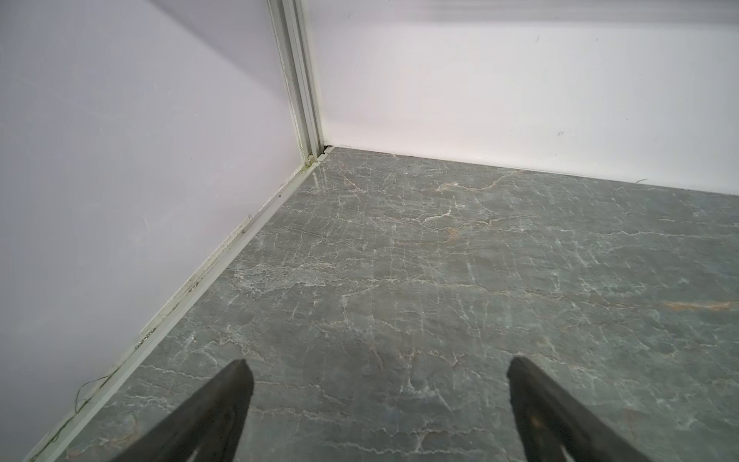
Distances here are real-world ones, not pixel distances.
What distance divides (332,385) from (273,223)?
197 millimetres

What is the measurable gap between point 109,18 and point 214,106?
4.09 inches

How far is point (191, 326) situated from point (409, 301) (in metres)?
0.194

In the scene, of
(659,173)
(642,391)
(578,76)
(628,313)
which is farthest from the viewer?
(659,173)

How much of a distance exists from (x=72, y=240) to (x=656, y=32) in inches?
23.73

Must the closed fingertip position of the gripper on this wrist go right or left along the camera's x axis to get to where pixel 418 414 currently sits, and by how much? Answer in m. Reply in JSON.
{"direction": "right", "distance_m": 0.031}

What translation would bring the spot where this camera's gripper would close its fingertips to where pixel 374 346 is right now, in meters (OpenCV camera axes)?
(0.001, 0.038, 0.114)

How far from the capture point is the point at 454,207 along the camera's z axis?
32.7 centimetres

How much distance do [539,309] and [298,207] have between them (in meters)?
0.284

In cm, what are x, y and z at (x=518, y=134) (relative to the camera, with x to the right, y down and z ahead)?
(21.6, -13.1, 39.0)

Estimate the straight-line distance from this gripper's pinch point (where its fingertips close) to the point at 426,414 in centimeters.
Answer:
11.0

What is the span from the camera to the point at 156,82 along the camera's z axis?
24.5 centimetres

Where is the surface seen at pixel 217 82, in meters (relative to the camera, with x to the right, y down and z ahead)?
(-0.184, -0.159, 0.305)

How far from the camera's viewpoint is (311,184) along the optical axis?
380mm

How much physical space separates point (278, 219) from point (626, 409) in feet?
1.141

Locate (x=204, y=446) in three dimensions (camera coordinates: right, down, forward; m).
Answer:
(-0.050, 0.060, 0.076)

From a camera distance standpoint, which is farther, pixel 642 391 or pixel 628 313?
pixel 628 313

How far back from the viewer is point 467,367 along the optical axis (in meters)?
0.194

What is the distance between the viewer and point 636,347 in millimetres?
199

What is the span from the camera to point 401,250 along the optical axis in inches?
11.08

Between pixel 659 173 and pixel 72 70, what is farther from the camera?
pixel 659 173

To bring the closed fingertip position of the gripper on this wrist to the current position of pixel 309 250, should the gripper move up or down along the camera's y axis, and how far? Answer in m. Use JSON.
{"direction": "up", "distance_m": 0.028}

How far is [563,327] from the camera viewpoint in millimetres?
212

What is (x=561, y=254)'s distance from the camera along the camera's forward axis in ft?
0.875

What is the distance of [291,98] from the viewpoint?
16.84 inches

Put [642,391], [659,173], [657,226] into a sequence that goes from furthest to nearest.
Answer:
[659,173] → [657,226] → [642,391]

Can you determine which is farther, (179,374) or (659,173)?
(659,173)
